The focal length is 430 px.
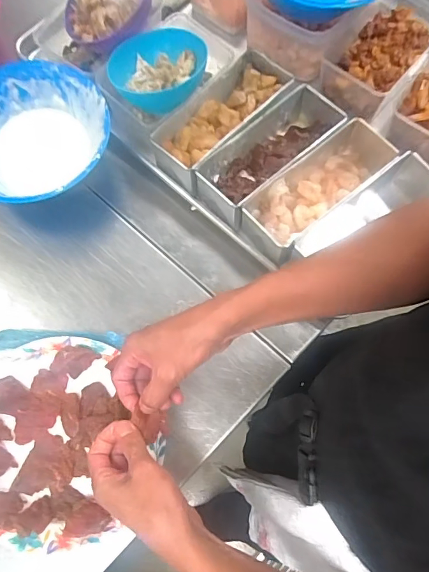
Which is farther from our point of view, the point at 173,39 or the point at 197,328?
the point at 173,39

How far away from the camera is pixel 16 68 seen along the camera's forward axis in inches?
25.79

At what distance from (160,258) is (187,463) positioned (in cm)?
28.0

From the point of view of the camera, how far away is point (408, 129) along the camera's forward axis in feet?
2.063

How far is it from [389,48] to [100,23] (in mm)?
406

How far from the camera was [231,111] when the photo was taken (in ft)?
2.175

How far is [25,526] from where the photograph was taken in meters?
0.442

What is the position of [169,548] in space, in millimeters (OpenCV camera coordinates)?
(-38, 222, 324)

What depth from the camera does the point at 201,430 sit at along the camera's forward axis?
0.516 meters

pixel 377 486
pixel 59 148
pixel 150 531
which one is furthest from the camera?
pixel 59 148

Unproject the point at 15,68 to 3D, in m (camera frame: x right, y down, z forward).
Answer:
(-0.279, -0.290, 0.655)

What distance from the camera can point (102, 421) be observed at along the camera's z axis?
1.614ft

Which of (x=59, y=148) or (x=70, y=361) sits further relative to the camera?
(x=59, y=148)

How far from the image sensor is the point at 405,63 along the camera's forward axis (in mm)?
675

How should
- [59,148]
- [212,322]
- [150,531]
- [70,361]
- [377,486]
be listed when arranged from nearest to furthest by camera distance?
[377,486] → [150,531] → [212,322] → [70,361] → [59,148]

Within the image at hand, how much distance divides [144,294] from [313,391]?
26.8 cm

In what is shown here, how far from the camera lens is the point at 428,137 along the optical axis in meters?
0.623

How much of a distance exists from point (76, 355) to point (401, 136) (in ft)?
1.739

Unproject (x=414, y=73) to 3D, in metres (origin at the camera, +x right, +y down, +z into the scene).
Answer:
(0.272, -0.278, 0.656)

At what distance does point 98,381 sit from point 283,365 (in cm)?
24.0

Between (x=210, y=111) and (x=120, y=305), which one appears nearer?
(x=120, y=305)

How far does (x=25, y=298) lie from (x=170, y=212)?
0.770ft

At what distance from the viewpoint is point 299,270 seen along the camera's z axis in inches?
15.84
